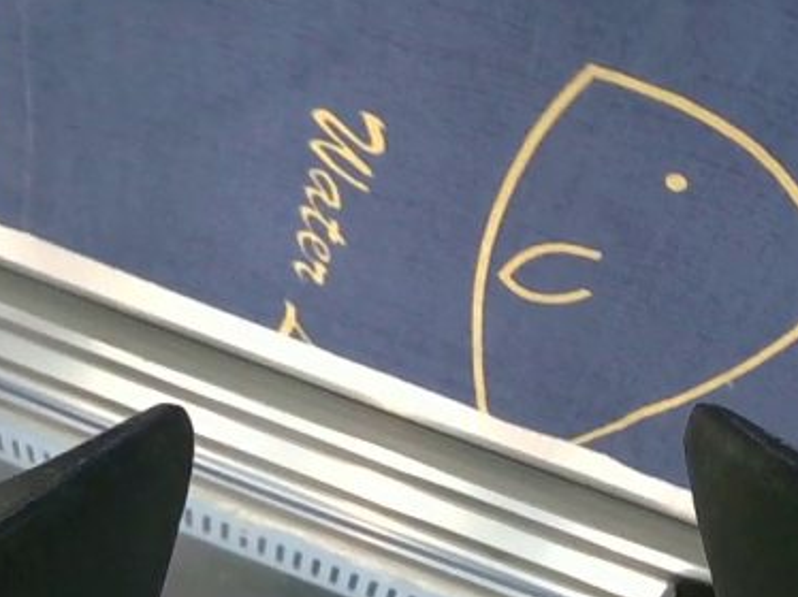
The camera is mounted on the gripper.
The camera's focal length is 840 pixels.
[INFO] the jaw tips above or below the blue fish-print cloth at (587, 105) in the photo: Below.
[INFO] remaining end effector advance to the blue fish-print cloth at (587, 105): 5 inches.
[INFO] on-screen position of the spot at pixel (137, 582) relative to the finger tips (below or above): Below.
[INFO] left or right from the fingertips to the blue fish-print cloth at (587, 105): Right.
